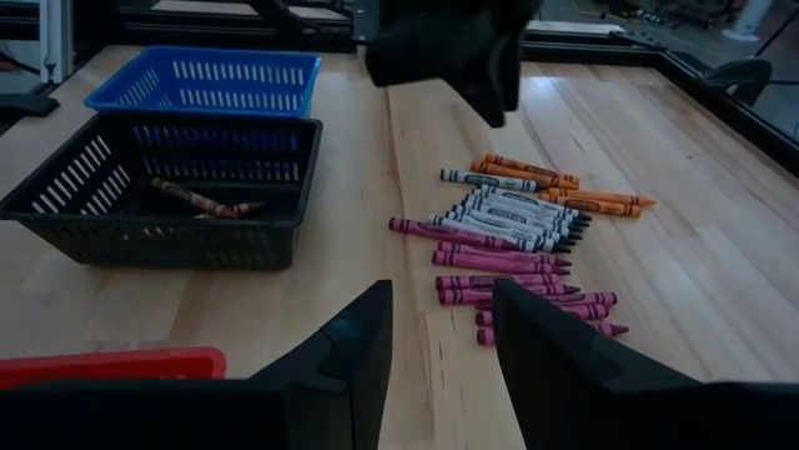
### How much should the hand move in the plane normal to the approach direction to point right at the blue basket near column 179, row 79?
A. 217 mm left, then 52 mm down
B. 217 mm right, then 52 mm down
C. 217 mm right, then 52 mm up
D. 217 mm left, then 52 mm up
D

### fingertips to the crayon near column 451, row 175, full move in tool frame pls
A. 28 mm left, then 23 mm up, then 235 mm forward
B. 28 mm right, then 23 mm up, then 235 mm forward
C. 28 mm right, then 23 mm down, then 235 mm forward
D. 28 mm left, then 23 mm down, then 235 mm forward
C

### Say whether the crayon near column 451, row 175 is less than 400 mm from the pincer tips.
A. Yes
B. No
A

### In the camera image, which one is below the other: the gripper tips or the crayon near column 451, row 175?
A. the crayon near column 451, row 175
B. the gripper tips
B

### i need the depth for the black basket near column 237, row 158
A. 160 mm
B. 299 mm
B

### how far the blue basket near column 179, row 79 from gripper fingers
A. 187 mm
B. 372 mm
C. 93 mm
B

